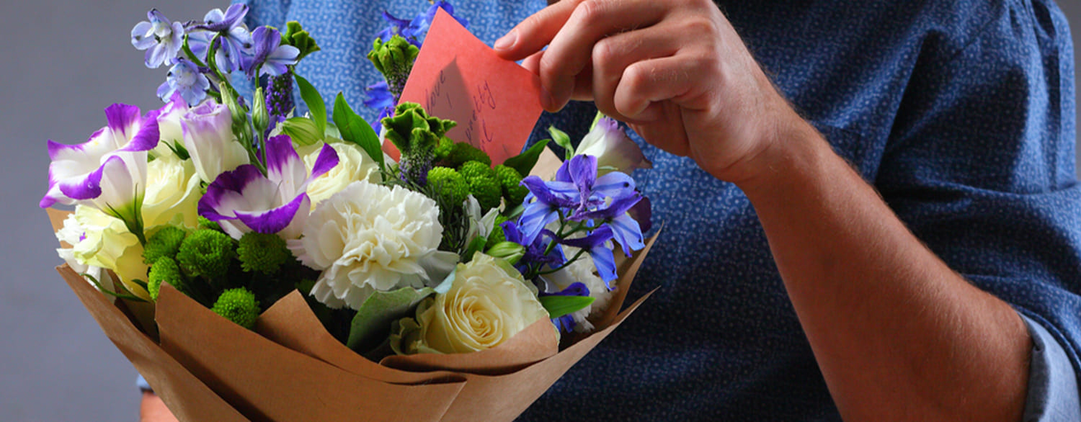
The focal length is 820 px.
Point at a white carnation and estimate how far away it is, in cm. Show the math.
Location: (371, 244)
Edge pixels: (297, 257), (442, 229)
Size in pixels = sqrt((442 - 297)^2 + (257 - 229)^2) = 148 px
Actual size: about 6.8 cm
Depth = focal length * actual size / size in pixels = 820 * 6.8 / 148 = 37.7 cm
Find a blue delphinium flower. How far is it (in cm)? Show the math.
Location: (577, 196)
Edge pixels: (525, 205), (633, 187)
Size in pixels = sqrt((633 - 525)^2 + (205 - 187)^2) = 109 px
Actual size: about 5.6 cm
Depth = focal length * actual size / size in pixels = 820 * 5.6 / 109 = 42.1 cm
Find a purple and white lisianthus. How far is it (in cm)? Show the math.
Location: (266, 192)
Edge pixels: (211, 220), (337, 158)
Size in pixels = sqrt((337 - 211)^2 + (220 - 158)^2) = 140 px
Actual size: about 6.5 cm
Depth = focal length * actual size / size in pixels = 820 * 6.5 / 140 = 38.1 cm
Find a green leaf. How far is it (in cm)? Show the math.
Location: (383, 315)
Edge pixels: (346, 344), (430, 287)
Size in pixels = sqrt((430 - 346)^2 + (344 - 287)^2) = 102 px
Actual size: about 4.7 cm
Depth = focal length * actual size / size in pixels = 820 * 4.7 / 102 = 37.8 cm
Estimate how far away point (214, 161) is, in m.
0.39
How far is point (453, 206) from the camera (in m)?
0.42
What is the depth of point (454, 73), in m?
0.48
